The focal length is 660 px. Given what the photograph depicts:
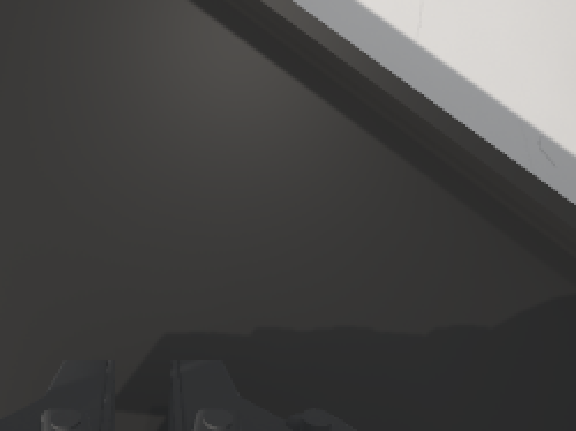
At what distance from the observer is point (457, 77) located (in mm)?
168

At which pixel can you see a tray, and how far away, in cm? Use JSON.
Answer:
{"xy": [97, 185], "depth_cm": 13.7}

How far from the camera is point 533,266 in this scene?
15.7 cm

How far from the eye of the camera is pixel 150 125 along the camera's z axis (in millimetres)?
143

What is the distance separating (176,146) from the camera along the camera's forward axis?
0.470ft

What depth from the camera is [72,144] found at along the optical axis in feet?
0.451

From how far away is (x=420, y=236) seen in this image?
0.500 ft

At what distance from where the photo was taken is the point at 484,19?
174 mm

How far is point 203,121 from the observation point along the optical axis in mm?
146
